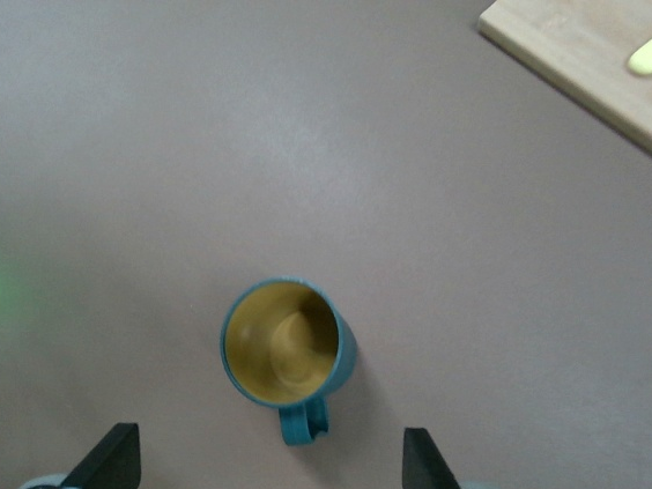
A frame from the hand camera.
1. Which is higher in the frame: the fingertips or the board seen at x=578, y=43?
the board seen at x=578, y=43
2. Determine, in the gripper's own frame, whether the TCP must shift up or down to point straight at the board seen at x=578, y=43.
up
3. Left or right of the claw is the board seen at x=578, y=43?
right
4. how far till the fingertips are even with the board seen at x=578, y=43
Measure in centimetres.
22.3 cm
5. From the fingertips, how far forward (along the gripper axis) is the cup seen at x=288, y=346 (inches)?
8.5 in
